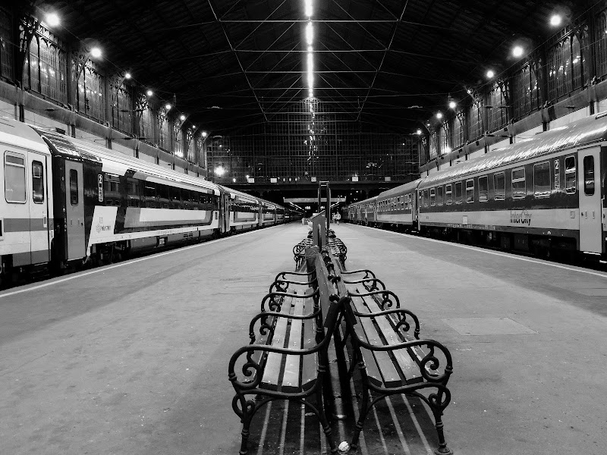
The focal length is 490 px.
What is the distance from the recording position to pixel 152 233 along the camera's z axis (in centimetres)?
1880

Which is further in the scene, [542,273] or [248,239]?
[248,239]

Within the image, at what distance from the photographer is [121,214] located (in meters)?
15.8

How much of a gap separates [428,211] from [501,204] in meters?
11.1

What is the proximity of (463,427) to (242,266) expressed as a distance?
10.7 meters

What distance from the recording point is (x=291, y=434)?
134 inches

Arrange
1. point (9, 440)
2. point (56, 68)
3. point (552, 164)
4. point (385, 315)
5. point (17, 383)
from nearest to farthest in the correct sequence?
point (9, 440) < point (17, 383) < point (385, 315) < point (552, 164) < point (56, 68)

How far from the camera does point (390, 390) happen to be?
126 inches

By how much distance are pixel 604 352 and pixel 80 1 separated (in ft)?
92.8

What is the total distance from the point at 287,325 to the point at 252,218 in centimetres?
4286

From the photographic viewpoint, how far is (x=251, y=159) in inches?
2687

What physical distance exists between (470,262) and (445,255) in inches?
90.8

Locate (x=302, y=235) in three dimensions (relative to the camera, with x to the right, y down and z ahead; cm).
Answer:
(-8, 53, 3244)

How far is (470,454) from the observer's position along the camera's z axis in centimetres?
308

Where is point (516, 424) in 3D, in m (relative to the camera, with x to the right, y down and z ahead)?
(1.52, 1.41, 3.49)

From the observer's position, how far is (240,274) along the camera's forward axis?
11.9 meters

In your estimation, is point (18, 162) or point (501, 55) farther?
point (501, 55)

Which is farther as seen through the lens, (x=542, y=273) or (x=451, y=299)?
(x=542, y=273)

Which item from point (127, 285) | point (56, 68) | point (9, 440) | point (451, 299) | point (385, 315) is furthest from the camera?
point (56, 68)

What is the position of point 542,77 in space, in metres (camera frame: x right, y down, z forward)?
(15.37, -9.62, 31.31)

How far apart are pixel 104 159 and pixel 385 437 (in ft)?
45.6

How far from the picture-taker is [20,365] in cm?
497

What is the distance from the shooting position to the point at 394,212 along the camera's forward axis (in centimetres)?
3953
